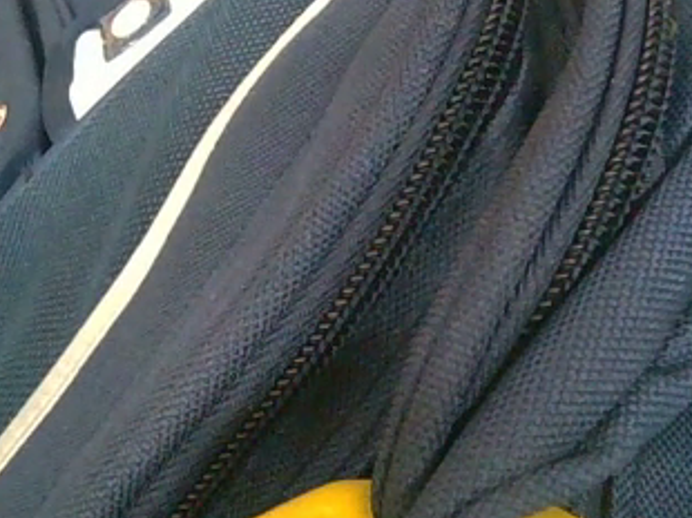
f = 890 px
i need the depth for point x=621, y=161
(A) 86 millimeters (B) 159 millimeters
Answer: (A)
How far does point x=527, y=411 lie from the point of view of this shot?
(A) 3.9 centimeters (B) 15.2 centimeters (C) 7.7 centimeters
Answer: (C)
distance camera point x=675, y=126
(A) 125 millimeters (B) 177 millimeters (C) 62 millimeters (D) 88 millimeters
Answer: (D)
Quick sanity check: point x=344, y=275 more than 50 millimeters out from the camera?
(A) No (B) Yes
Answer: (B)
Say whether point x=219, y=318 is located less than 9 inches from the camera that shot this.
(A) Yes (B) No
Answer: (A)
